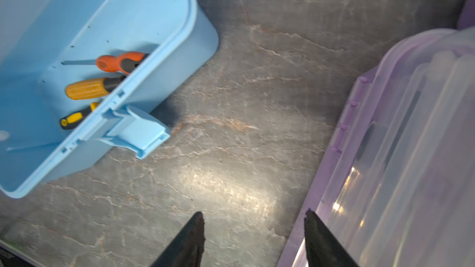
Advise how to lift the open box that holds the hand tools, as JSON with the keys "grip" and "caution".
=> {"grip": "hold the box firmly by its side walls", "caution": "keep it level so the tools don't slide or fall out"}
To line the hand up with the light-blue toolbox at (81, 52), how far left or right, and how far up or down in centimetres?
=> left: 23 cm and up: 6 cm
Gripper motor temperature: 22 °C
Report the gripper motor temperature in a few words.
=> 22 °C
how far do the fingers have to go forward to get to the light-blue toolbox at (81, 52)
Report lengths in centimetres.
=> about 18 cm
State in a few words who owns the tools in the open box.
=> Can't tell from the photo.
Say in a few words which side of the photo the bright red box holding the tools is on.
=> Left side, but it's light blue.
